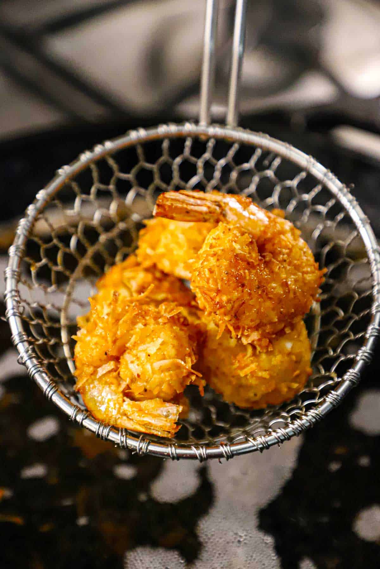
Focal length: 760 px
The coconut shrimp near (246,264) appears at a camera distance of 25.0 centimetres.
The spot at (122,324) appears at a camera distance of 26.1 centimetres.
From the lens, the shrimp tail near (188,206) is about 25.9 centimetres away.
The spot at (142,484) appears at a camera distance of 29.0 centimetres.
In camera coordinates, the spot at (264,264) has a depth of 25.6 centimetres.
